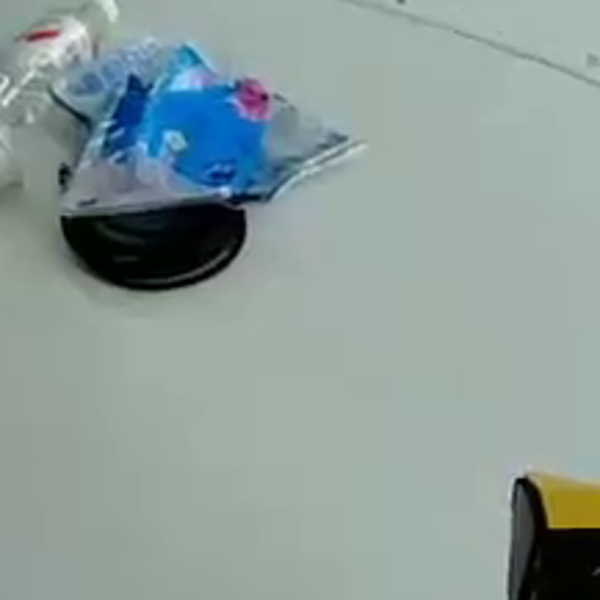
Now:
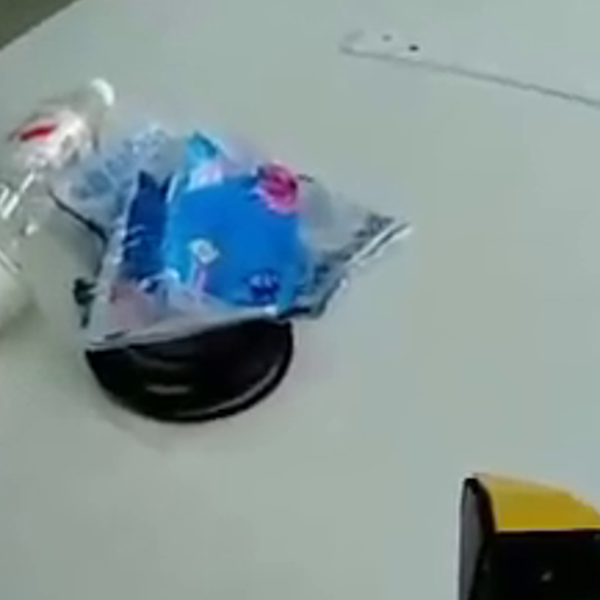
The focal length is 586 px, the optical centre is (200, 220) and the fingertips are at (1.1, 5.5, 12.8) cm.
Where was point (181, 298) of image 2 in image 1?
[148, 172]
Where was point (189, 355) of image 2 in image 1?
[153, 231]
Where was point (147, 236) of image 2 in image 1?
[128, 128]
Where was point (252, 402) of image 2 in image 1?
[206, 276]
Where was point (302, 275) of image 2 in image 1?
[259, 170]
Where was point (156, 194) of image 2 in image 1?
[140, 93]
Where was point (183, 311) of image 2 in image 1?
[149, 184]
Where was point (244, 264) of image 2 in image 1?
[209, 155]
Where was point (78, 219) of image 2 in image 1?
[70, 112]
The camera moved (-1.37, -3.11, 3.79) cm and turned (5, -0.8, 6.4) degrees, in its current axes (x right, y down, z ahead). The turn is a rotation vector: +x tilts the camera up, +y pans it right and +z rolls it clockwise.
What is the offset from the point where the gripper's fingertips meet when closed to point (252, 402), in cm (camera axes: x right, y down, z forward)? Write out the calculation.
Same point in image 1: (206, 276)
Lens distortion: too large to triangulate
Depth ≈ 27.6 cm
Right of the camera ≈ 2.6 cm
Down from the camera ≈ 8.9 cm
Offset = (right, down, depth) - fingertips = (2.6, 8.9, 27.6) - (1.1, 5.5, 12.8) = (1.5, 3.4, 14.8) cm
Would closing now pinch that exact spot? no
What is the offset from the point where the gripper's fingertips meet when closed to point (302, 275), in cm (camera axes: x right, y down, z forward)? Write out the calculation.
Same point in image 1: (259, 170)
Lens distortion: small
Corrected for the turn = (259, 170) rotated by (-5, 0.8, -6.4) degrees = (264, 214)
Parallax in y = 214 - 275 = -61 px
Pixels from centre = 214 - 220 = -6 px
Depth = (focal length · move down - pixels from centre · move ahead) / parallax = (586 · (-3.11) - (-6) · 3.79) / (-61) = (-1822.46 - (-22.74)) / (-61) = -1799.72 / (-61) = 29.5 cm
Right of the camera = (x - centre x) · depth / focal length = (302 - 200) · 29.5 / 586 = 5.1 cm
Down from the camera = (y - centre y) · depth / focal length = (275 - 220) · 29.5 / 586 = 2.8 cm
Offset = (right, down, depth) - fingertips = (5.1, 2.8, 29.5) - (1.1, 5.5, 12.8) = (4.0, -2.7, 16.7) cm
Would closing now pinch that exact spot? no
